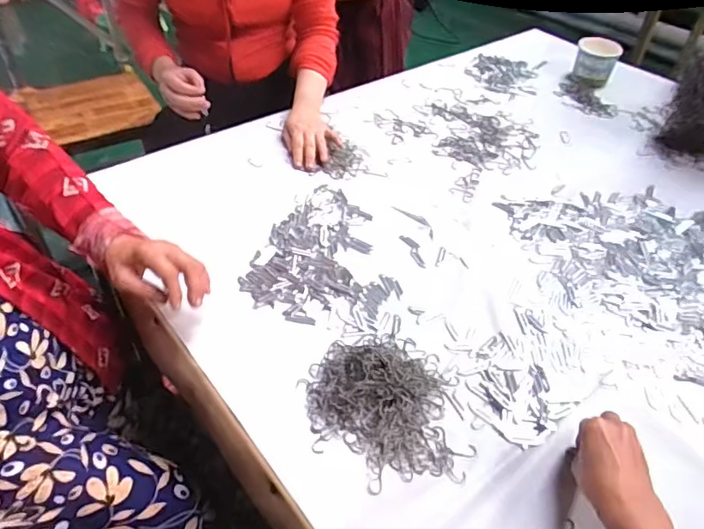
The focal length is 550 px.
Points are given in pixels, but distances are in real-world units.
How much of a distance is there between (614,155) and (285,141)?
0.608 meters

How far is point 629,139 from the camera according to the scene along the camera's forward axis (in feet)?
3.485

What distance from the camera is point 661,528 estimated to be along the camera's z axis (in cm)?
43.0

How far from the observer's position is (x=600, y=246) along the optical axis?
2.668 ft

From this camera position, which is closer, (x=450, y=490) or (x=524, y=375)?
(x=450, y=490)

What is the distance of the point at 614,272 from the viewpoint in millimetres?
773

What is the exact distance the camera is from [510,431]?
0.589m

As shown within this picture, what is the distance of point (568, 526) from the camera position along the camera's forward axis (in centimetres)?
52.1

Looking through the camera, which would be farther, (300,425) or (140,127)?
(140,127)

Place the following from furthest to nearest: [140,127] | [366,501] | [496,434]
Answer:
[140,127] > [496,434] > [366,501]

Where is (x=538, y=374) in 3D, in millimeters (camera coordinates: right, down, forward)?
(219, 129, 642)

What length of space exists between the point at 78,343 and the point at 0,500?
0.195m

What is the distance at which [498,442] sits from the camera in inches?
22.91

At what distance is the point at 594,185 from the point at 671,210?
0.408 feet

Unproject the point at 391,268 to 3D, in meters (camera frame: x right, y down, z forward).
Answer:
(0.055, 0.005, 0.773)

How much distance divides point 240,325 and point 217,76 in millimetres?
660

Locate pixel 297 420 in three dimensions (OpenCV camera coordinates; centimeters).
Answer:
(-5.9, 17.0, 59.7)

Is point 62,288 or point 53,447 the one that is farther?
point 62,288

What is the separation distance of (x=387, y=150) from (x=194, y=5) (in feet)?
1.543

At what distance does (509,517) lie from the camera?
52.7 cm

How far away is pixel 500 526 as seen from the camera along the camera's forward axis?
52.0cm

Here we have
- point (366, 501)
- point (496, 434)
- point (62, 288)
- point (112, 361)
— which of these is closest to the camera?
point (366, 501)

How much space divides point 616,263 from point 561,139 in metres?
0.355
